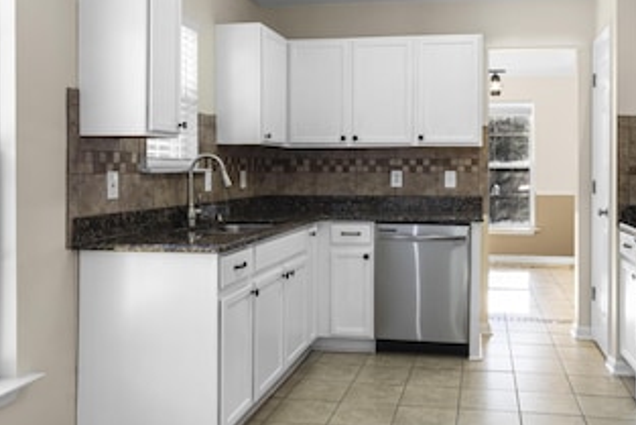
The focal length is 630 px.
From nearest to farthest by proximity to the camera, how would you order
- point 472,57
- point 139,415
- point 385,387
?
point 139,415 < point 385,387 < point 472,57

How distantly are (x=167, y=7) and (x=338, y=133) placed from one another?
1.91m

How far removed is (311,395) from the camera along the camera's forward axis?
358 centimetres

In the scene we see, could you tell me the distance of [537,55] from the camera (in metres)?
6.25

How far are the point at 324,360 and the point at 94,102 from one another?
7.39ft

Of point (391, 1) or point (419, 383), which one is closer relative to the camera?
point (419, 383)

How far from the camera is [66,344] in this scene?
2.81 m

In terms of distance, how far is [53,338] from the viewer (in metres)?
2.74

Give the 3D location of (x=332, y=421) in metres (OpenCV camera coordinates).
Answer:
(0.09, 1.03, 3.20)

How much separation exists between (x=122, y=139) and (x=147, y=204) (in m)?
0.40

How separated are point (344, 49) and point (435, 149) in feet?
3.35

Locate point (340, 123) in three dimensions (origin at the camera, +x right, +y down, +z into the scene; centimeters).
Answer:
(18, -66, 464)

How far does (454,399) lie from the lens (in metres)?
3.44

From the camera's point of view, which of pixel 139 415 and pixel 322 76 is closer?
pixel 139 415

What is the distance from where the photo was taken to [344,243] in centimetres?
432

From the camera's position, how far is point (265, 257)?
330 cm

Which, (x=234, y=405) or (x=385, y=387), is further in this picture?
(x=385, y=387)

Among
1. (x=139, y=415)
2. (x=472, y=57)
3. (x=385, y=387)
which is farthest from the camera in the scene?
(x=472, y=57)

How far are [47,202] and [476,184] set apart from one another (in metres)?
3.07

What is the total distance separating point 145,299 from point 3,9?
49.4 inches

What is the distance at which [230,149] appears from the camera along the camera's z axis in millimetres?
4586

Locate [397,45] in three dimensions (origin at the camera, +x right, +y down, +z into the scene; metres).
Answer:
(0.58, -1.21, 4.46)

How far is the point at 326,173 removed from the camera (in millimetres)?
5027
